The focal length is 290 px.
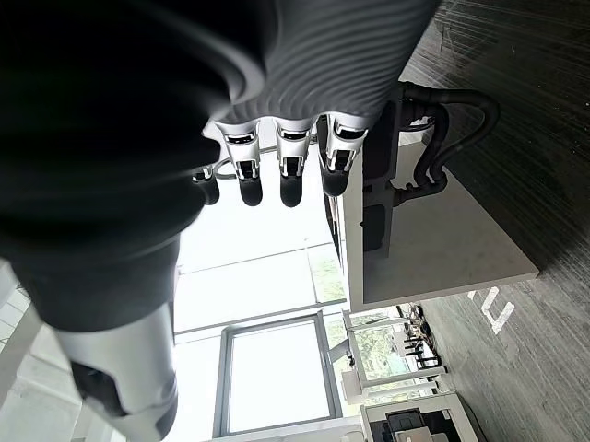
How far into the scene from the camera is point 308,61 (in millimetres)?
150

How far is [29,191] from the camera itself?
11.3 cm

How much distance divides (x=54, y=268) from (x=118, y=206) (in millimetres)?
39

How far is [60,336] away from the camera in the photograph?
0.166 meters

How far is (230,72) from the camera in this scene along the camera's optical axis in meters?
0.134

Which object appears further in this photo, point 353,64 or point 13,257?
point 353,64

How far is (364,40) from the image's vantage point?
0.161 metres

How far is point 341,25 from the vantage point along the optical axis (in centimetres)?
14.8

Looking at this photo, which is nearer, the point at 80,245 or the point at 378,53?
the point at 80,245

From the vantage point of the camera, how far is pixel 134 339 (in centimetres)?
17.2

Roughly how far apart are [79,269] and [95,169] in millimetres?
48

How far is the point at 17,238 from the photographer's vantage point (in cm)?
12.1

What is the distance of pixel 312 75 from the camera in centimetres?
16.5

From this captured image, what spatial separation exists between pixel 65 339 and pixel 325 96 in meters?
0.216

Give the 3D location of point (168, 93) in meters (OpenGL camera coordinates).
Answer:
(-0.047, 0.059, -0.121)

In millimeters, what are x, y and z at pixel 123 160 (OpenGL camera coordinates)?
(-63, 30, -118)

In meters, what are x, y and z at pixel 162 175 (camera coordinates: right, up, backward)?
(-0.053, 0.027, -0.131)

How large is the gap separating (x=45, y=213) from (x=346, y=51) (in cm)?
16.9

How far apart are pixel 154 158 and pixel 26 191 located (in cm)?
4.9

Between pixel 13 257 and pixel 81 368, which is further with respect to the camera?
pixel 81 368

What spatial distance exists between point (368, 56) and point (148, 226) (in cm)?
15.6
